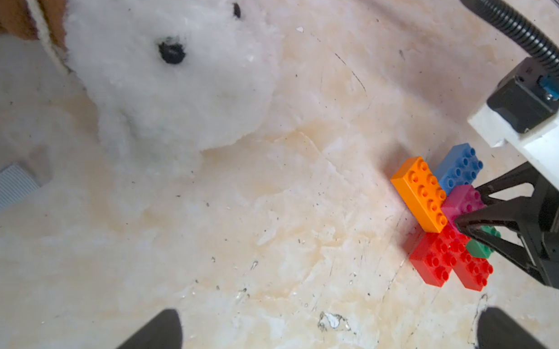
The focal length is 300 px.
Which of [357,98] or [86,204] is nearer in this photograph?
[86,204]

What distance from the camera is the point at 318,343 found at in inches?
10.21

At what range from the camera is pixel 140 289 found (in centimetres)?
22.4

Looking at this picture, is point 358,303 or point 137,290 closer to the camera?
point 137,290

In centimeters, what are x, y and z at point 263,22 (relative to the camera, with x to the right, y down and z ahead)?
(-1.0, -9.9, 21.1)

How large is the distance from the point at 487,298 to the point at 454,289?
0.189 feet

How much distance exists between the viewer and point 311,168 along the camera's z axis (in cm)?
27.3

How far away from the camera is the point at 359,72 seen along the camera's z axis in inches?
11.92

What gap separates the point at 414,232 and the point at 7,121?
32.7 cm

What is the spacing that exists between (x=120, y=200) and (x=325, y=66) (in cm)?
19.9

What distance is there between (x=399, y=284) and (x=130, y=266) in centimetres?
22.9

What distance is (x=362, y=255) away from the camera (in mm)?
282

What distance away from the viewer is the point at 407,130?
0.316m

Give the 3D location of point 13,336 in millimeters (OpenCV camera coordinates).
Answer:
(-145, 83, 203)

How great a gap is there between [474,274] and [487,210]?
0.258 ft

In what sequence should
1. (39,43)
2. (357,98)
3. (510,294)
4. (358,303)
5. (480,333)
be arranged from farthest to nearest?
(510,294) > (357,98) > (358,303) > (39,43) > (480,333)

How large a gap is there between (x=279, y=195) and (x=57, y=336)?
0.514 ft

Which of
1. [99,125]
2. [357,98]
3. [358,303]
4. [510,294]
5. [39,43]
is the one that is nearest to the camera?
[99,125]

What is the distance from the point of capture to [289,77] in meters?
0.275

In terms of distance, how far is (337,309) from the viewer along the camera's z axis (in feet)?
0.880

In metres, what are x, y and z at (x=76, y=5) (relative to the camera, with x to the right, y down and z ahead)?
(-0.090, -0.073, 0.151)

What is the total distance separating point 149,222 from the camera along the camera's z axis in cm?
22.9

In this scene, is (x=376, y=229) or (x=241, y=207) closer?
(x=241, y=207)
